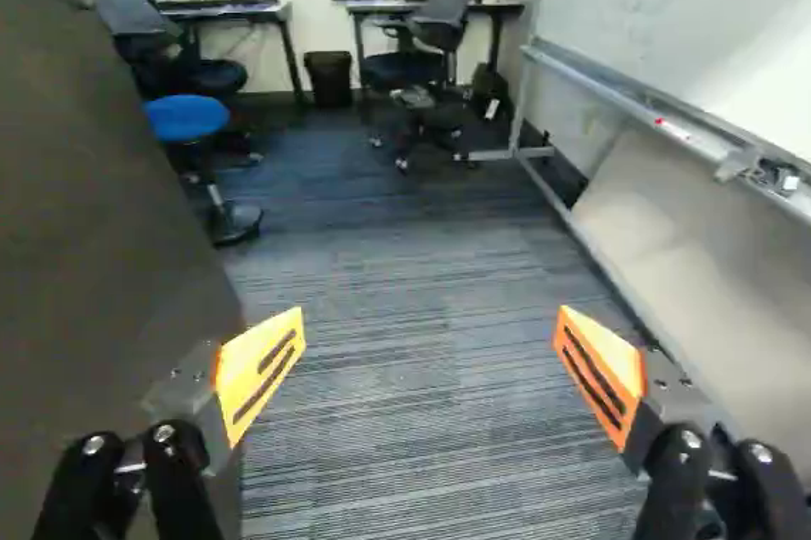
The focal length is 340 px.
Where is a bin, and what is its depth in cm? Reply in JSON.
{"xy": [331, 77], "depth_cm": 271.3}
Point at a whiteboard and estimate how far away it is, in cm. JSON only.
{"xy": [723, 13], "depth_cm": 75.1}
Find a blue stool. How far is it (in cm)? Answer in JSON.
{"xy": [189, 120], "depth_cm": 117.1}
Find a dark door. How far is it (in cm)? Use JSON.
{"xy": [77, 242], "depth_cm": 44.2}
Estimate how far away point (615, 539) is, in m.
0.762
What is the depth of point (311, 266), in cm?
141.0
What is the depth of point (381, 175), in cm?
200.0
